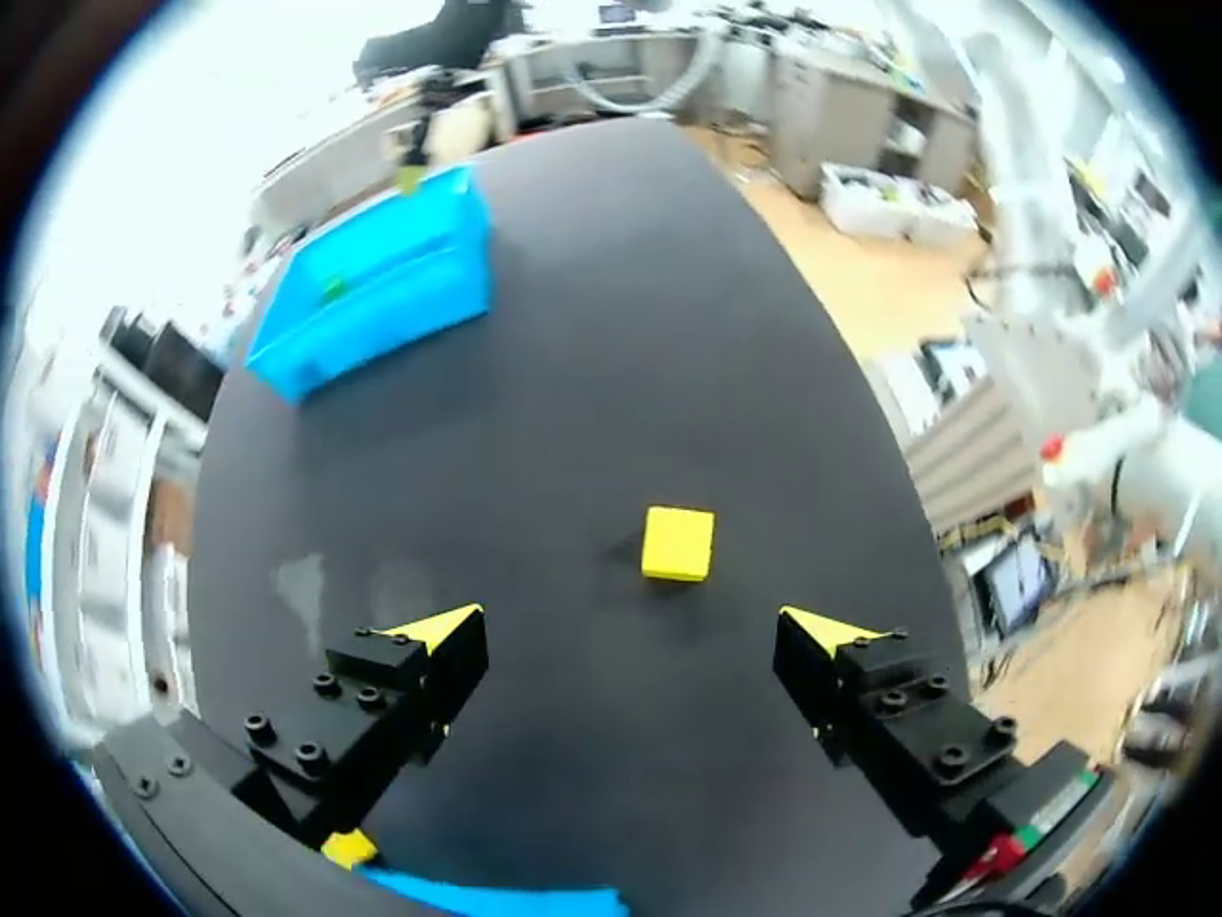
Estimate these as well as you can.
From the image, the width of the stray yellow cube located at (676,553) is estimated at 3 cm.
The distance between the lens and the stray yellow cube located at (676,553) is 18 cm.
